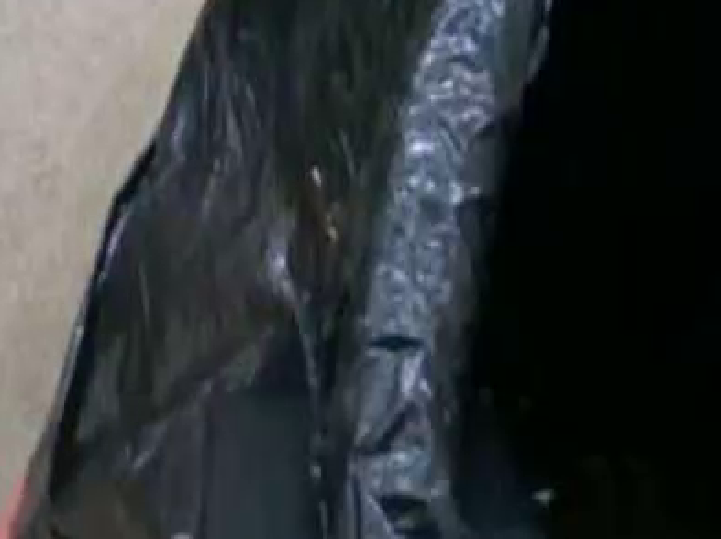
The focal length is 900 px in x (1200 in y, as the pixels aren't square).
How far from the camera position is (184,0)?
590 millimetres

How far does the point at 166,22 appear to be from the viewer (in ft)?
1.89

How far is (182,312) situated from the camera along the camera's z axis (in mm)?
142

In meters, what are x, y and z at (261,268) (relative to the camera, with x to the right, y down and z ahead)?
(-0.015, 0.000, 0.132)

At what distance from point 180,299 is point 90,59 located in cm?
44.7

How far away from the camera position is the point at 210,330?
135 mm

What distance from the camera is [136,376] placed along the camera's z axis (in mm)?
144

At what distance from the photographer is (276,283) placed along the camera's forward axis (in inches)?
5.05

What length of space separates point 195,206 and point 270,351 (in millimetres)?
35

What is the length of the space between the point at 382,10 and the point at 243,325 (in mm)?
39

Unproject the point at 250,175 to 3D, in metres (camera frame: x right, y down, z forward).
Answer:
(-0.018, -0.011, 0.142)

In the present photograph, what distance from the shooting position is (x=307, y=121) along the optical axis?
136mm

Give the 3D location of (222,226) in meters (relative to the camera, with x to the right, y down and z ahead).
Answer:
(-0.022, -0.005, 0.143)

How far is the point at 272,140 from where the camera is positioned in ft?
0.46

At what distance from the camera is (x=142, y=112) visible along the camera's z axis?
541 millimetres
